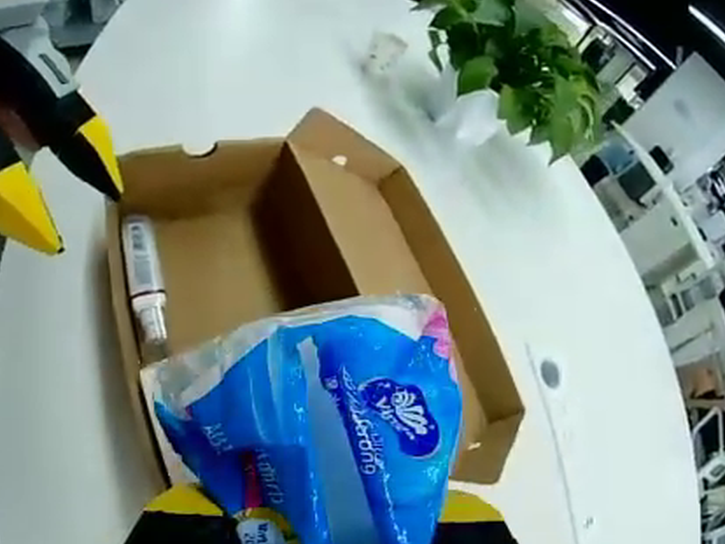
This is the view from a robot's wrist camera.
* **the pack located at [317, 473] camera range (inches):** 2.5
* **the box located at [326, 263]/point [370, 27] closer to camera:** box located at [326, 263]
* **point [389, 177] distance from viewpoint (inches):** 16.4
